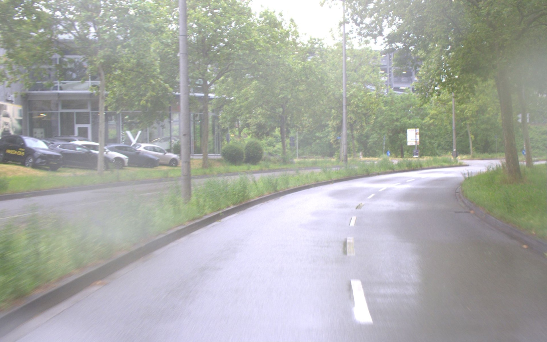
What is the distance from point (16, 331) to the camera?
813 cm

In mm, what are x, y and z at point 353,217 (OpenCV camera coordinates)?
(1893, 1161, 22709)

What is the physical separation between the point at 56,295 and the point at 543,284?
5.89 meters

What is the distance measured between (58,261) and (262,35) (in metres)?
46.6

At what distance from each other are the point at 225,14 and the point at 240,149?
20.1 metres

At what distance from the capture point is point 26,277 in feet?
28.9

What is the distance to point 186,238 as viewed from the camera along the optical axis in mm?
17004

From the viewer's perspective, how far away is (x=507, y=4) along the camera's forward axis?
32594 mm

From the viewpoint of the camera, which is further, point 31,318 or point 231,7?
point 231,7

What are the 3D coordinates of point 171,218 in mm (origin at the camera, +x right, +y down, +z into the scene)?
(-1855, 933, 18146)

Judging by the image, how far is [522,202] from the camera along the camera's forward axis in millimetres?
24483

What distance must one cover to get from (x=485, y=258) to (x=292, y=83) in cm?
5506

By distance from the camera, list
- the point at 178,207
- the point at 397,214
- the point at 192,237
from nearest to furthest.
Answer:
the point at 192,237 → the point at 178,207 → the point at 397,214

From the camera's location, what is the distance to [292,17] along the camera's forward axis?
59.6 m

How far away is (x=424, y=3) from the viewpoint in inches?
1581

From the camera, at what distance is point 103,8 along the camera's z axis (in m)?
46.8

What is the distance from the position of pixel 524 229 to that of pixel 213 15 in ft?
129

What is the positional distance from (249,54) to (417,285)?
147ft

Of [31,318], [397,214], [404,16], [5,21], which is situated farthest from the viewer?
[404,16]

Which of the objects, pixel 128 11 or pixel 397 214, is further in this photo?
pixel 128 11

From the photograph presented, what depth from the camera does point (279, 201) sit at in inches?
1127

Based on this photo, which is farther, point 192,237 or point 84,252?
point 192,237

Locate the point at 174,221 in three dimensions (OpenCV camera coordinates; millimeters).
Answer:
(-1749, 966, 17589)
